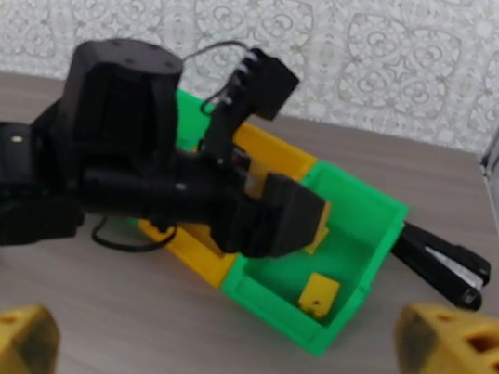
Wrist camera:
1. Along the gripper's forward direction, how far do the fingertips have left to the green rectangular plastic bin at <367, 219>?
278 mm.
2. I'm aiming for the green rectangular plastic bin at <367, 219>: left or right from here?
Right.
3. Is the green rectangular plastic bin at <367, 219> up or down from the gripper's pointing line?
Down.
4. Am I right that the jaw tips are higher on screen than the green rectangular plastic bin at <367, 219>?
No.
